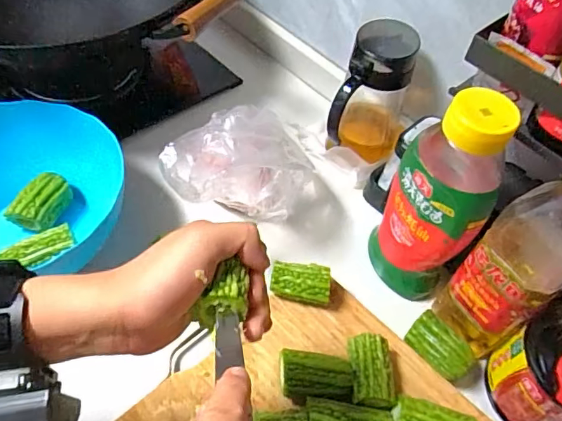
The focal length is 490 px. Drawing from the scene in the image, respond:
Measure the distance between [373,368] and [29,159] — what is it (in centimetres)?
43.2

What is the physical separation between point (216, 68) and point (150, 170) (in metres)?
0.195

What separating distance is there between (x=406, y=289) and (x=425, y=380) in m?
0.105

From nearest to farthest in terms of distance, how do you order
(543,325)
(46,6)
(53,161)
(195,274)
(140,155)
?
(195,274) → (543,325) → (53,161) → (140,155) → (46,6)

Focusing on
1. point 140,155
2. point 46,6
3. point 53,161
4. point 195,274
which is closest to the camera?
point 195,274

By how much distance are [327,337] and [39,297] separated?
0.296 metres

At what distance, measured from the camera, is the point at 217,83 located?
0.724 metres

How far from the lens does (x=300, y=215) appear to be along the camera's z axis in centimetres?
60.6

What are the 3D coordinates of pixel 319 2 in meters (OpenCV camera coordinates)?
(0.053, -0.289, 0.680)

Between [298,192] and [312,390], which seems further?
[298,192]

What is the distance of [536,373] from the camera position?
407 mm

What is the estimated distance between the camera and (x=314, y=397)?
42.6 cm

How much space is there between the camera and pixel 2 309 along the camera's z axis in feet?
0.826

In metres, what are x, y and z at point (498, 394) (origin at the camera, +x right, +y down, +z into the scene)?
(0.202, 0.171, 0.454)

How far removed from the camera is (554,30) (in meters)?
0.390

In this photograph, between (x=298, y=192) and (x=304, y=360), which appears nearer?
(x=304, y=360)

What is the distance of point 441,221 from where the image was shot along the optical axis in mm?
437

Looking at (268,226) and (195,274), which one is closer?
(195,274)

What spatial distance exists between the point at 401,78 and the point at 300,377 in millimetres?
337

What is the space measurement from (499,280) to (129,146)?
1.525 ft

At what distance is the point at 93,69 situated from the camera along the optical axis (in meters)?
0.676

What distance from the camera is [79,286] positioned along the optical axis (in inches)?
10.41

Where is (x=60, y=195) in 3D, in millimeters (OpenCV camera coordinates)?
(-242, -16, 536)
